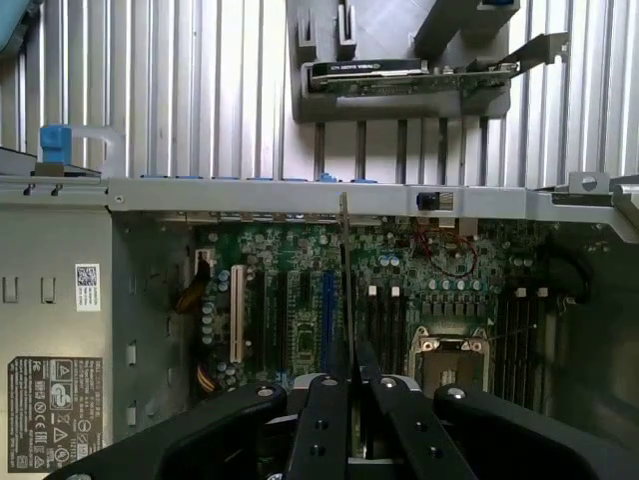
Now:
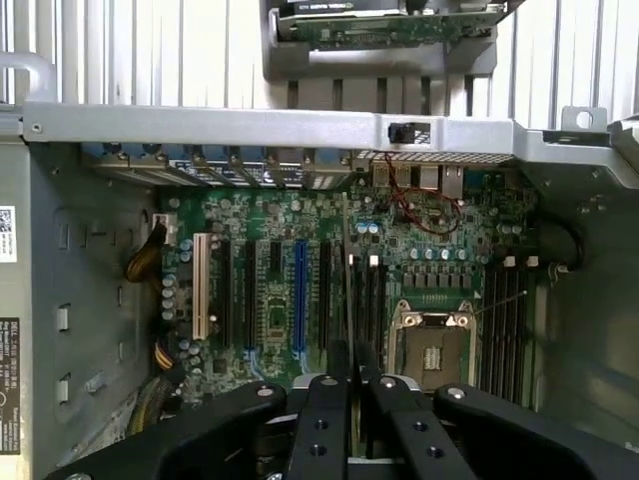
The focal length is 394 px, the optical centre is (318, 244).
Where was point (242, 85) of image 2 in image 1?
[273, 127]
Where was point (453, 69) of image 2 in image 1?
[469, 111]
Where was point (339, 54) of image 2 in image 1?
[364, 99]
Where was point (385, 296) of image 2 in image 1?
[405, 323]
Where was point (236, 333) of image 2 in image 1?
[268, 356]
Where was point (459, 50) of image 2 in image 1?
[475, 96]
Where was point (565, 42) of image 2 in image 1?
[574, 84]
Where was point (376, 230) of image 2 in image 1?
[398, 263]
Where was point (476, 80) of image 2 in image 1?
[490, 121]
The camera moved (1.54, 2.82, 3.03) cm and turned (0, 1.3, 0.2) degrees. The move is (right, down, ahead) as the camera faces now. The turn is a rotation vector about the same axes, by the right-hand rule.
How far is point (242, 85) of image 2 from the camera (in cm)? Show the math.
Same point in image 1: (273, 127)
Lens distortion: small
With the camera's turn undone = (273, 127) rotated by (0, -1.3, -0.2) degrees = (264, 127)
Parallax in y = 127 - 85 = 42 px
Pixels from centre = 127 - 244 = -117 px
Depth = (focal length × move down - pixels from centre × move ahead) / parallax = (394 × 2.82 - (-117) × 3.03) / 42 = (1111.08 - (-354.51)) / 42 = 1465.59 / 42 = 34.9 cm
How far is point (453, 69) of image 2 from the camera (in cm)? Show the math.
Same point in image 1: (469, 111)
Lens distortion: small
With the camera's turn undone = (469, 111) rotated by (0, -1.3, -0.2) degrees = (458, 112)
Parallax in y = 112 - 69 = 43 px
Pixels from centre = 112 - 244 = -132 px
Depth = (focal length × move down - pixels from centre × move ahead) / parallax = (394 × 2.82 - (-132) × 3.03) / 43 = (1111.08 - (-399.96)) / 43 = 1511.04 / 43 = 35.1 cm
